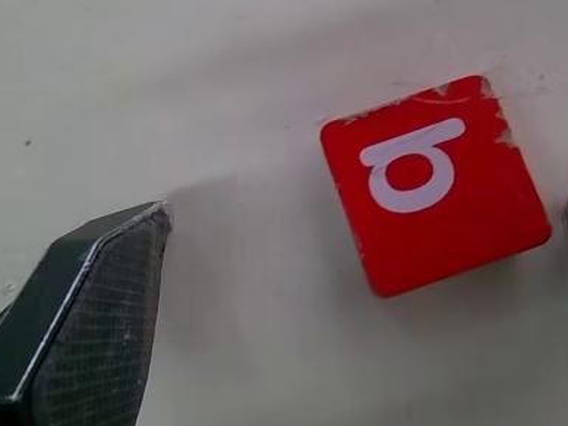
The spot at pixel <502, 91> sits 10.0 centimetres from the camera.
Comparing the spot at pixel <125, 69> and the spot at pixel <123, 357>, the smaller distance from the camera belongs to the spot at pixel <123, 357>.
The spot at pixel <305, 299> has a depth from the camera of 9.8 centimetres.
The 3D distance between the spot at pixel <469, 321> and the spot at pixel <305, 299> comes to 2.7 centimetres.
